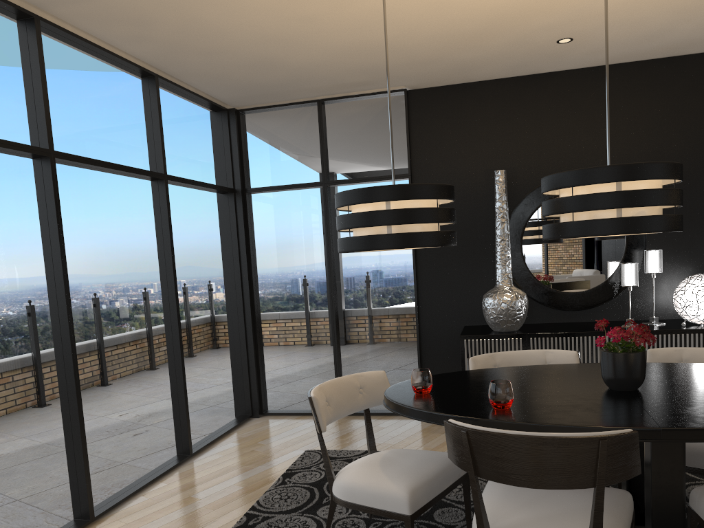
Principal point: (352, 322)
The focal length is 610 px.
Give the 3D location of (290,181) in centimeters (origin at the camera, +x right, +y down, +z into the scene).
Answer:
(-54, -123, 531)

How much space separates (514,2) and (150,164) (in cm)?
252

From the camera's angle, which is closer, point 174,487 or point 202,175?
point 174,487

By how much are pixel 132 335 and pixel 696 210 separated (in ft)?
13.7

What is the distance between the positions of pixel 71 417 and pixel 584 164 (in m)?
4.04

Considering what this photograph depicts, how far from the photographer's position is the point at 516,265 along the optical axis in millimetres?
4926

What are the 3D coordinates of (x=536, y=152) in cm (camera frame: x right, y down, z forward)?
(147, -134, 482)

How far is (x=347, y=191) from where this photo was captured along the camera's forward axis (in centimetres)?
256

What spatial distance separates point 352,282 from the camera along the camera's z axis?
5.28 meters

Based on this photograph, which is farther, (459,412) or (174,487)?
(174,487)

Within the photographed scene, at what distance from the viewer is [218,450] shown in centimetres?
461

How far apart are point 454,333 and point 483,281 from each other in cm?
49

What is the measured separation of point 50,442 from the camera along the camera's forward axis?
319 cm

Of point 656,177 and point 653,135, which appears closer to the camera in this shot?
point 656,177

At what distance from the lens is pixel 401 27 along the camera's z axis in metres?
3.62

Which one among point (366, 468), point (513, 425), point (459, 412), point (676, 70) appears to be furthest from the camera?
point (676, 70)

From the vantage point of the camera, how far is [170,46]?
3.69m

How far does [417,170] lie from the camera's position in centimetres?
505

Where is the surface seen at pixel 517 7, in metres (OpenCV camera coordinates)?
(0.93, -1.77, 3.42)

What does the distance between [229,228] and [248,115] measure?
1.00 metres

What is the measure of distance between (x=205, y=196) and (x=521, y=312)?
2650 millimetres

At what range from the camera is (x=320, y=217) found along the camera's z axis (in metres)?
5.28

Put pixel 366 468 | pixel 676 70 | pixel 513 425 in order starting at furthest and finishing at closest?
1. pixel 676 70
2. pixel 366 468
3. pixel 513 425
